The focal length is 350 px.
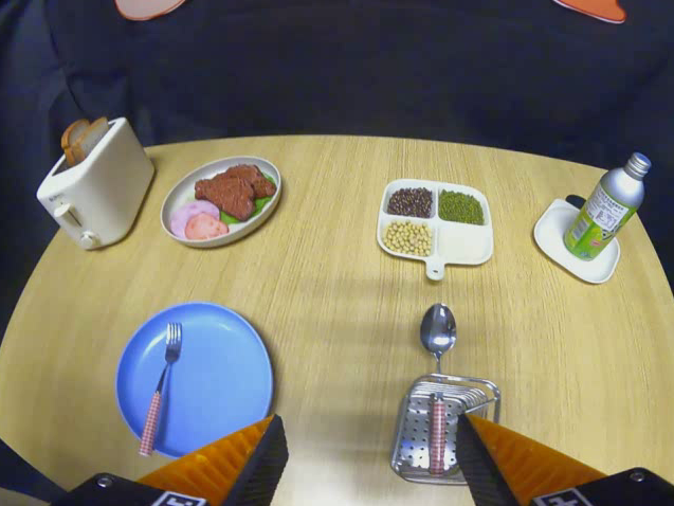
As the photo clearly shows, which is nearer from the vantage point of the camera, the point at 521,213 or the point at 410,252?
the point at 410,252

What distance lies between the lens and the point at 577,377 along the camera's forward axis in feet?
0.983

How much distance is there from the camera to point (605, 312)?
34.6 cm

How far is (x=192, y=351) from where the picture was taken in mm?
361

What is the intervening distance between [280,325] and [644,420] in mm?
474

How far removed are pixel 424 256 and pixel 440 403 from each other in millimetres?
205

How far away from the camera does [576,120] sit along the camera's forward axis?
542 millimetres

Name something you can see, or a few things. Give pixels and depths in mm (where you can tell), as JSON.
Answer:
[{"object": "small white saucer", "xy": [553, 227], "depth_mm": 441}, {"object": "matching red-checked handle", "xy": [150, 427], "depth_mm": 276}, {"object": "steel wire cutlery holder", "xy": [442, 425]}, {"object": "round pale-wood table", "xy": [342, 312], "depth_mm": 392}]

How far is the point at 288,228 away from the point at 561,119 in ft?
1.952

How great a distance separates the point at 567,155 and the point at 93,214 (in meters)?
0.916

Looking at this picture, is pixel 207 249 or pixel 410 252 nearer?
pixel 410 252

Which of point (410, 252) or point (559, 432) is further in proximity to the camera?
point (410, 252)

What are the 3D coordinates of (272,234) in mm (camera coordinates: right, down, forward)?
(-91, -31, 482)

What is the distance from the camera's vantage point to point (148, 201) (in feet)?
1.837

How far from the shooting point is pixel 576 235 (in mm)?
389

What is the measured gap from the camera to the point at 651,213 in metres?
0.579

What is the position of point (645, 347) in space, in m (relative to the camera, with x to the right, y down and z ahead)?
(0.403, 0.131, 0.302)

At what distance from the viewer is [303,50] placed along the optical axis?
0.551m
